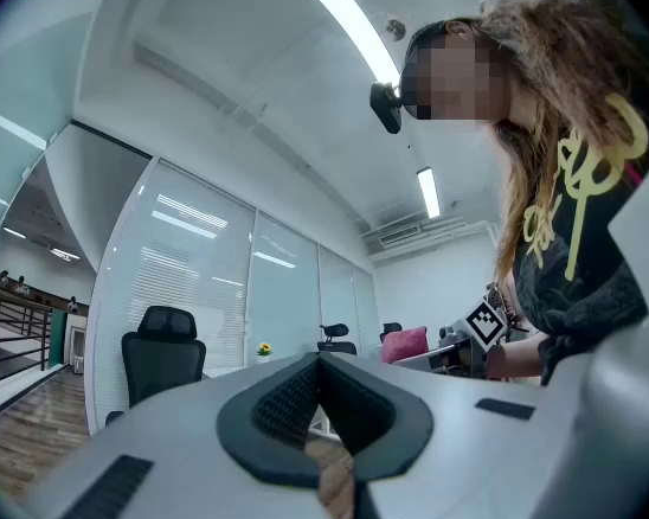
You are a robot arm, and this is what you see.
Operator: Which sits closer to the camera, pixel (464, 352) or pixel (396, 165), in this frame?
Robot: Pixel (464, 352)
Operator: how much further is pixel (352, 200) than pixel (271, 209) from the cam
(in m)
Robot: ~1.3 m
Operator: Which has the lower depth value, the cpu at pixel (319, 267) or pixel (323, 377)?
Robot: No cpu visible
